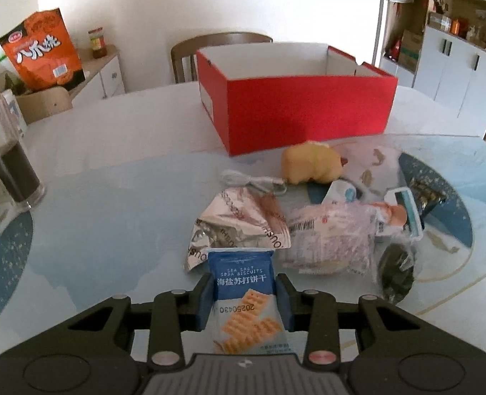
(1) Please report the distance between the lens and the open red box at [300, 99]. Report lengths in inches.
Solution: 12.8 in
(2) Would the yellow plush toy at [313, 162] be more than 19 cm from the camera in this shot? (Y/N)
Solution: Y
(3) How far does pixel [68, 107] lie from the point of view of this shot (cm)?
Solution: 55.7 cm
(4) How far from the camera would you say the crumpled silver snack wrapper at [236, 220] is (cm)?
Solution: 22.3 cm
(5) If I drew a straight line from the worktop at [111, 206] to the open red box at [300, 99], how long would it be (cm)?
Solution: 27.1 cm
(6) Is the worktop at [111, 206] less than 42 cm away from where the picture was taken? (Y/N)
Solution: Y
